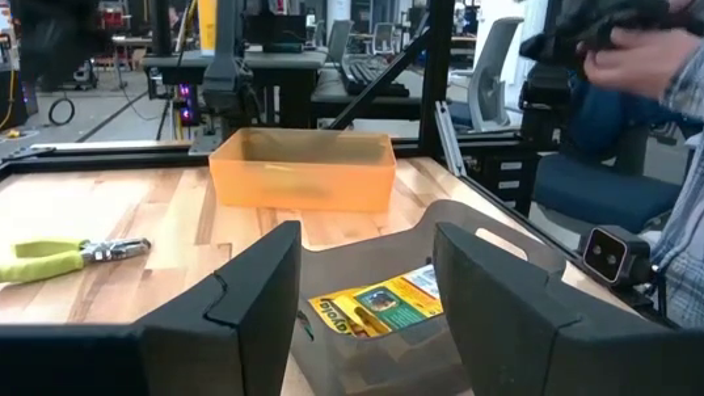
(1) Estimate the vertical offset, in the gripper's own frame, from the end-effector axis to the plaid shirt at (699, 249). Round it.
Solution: Down by 5 in.
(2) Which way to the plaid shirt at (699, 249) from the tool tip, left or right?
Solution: Right.
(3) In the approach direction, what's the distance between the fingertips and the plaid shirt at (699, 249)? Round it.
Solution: 8 in.
